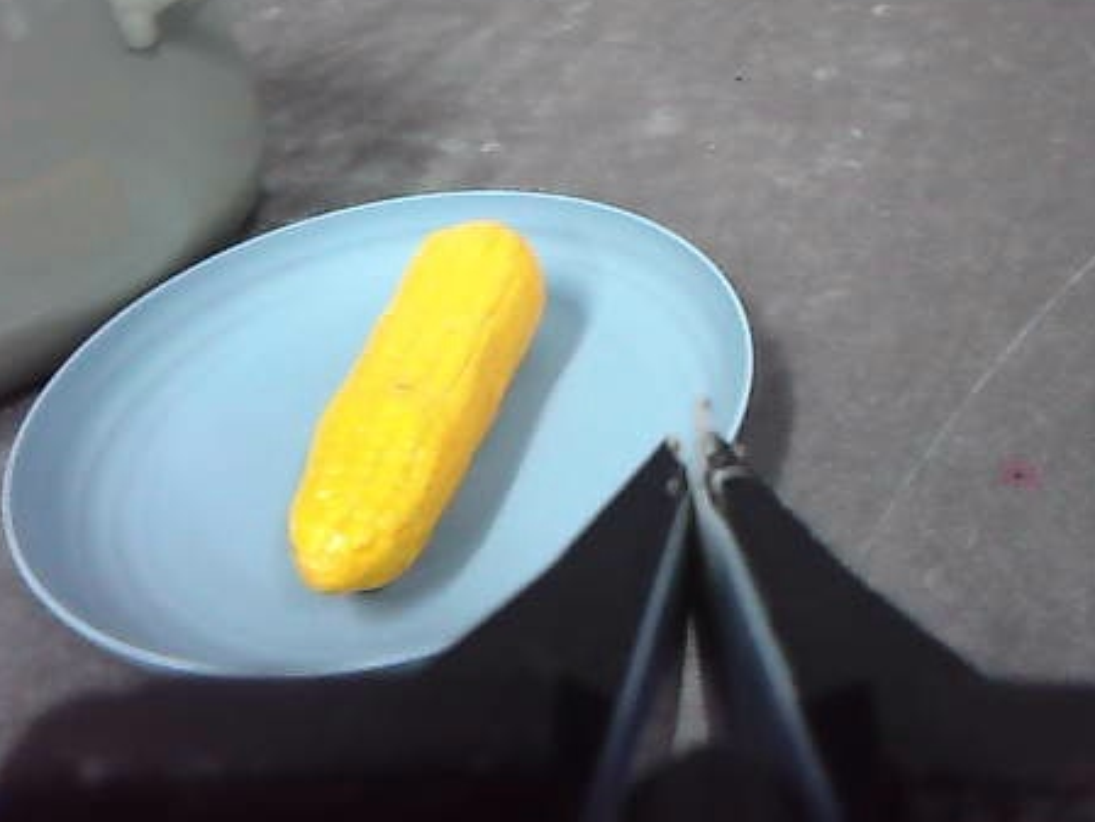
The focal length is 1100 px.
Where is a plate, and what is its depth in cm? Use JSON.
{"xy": [167, 406], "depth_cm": 32.6}
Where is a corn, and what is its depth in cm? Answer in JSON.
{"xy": [420, 398], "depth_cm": 27.8}
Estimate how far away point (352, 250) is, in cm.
38.0
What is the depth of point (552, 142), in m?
0.476
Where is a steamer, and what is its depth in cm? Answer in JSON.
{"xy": [42, 159], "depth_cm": 31.0}
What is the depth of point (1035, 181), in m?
0.418
